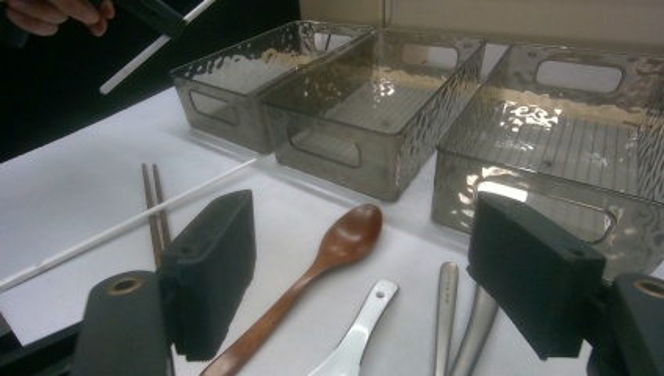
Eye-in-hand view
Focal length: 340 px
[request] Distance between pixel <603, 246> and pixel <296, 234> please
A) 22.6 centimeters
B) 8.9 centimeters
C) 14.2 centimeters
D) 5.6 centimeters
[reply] A) 22.6 centimeters
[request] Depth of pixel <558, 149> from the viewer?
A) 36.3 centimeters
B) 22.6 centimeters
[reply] A) 36.3 centimeters
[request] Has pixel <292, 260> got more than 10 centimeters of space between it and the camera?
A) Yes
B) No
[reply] A) Yes
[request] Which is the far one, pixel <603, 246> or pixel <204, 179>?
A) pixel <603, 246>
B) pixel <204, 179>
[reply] B) pixel <204, 179>
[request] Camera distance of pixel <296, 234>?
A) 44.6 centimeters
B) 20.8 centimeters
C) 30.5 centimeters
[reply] C) 30.5 centimeters
